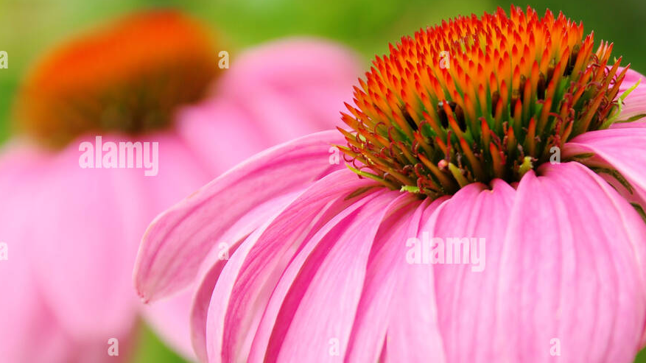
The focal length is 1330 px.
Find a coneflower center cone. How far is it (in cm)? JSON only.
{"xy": [477, 101], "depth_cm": 16.1}
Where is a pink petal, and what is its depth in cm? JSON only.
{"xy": [312, 356], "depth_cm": 14.3}
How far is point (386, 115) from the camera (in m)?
0.166
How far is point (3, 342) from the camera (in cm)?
22.5
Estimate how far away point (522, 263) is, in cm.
13.4
